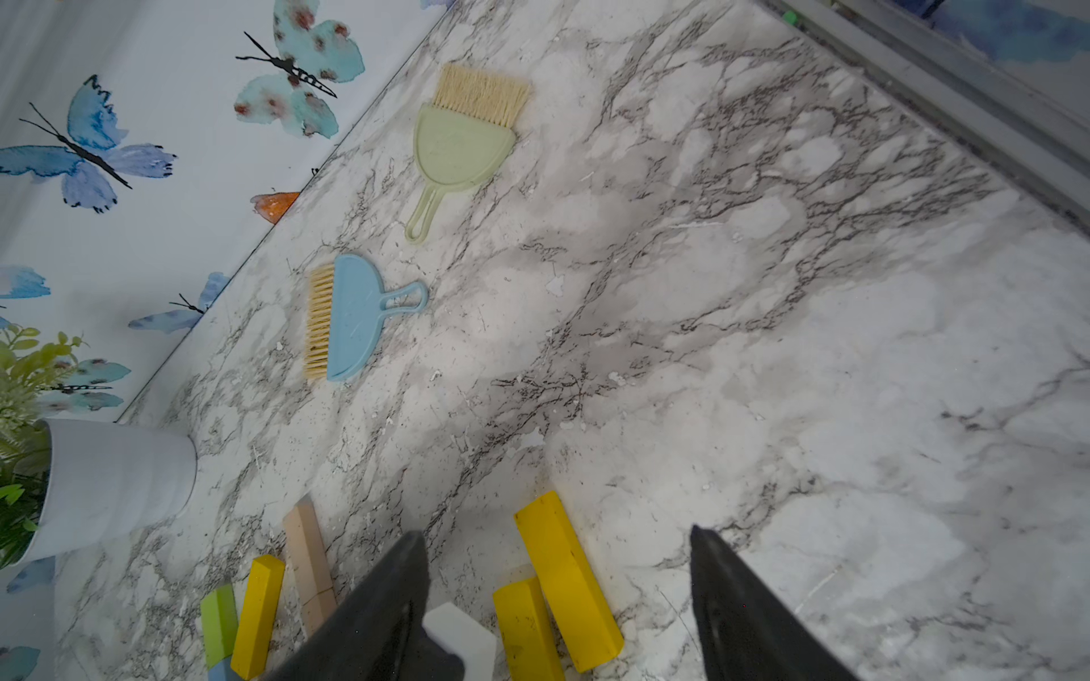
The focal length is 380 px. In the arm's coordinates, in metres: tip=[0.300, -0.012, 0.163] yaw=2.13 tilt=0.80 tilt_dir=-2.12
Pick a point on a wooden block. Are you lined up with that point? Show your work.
Wooden block: at (301, 521)
Where the gripper would land, going straight down: (658, 484)
Error right in the image ~ -0.317 m
Error up in the image ~ -0.046 m
Image right, in the arm's axes = (cos(yaw), sin(yaw)) = (cos(2.13), sin(2.13)) = (-0.531, 0.848)
Image up, in the arm's axes = (-sin(yaw), cos(yaw)) = (-0.848, -0.531)
Move = error right * image right + error up * image up = -0.317 * (-0.531, 0.848) + (-0.046) * (-0.848, -0.531) = (0.207, -0.244) m
New position = tip + move = (0.300, -0.012) + (0.207, -0.244) = (0.507, -0.256) m
Length of the move = sqrt(0.207**2 + (-0.244)**2) = 0.320 m
Lined up (within 0.02 m)? 0.320 >= 0.02, so no
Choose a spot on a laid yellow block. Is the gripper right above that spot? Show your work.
Laid yellow block: at (267, 571)
Where the gripper would land, going straight down: (658, 484)
Error right in the image ~ -0.358 m
Error up in the image ~ -0.090 m
Image right, in the arm's axes = (cos(yaw), sin(yaw)) = (cos(2.13), sin(2.13)) = (-0.531, 0.848)
Image up, in the arm's axes = (-sin(yaw), cos(yaw)) = (-0.848, -0.531)
Move = error right * image right + error up * image up = -0.358 * (-0.531, 0.848) + (-0.090) * (-0.848, -0.531) = (0.266, -0.256) m
New position = tip + move = (0.300, -0.012) + (0.266, -0.256) = (0.566, -0.268) m
Length of the move = sqrt(0.266**2 + (-0.256)**2) = 0.369 m
Lined up (within 0.02 m)? 0.369 >= 0.02, so no
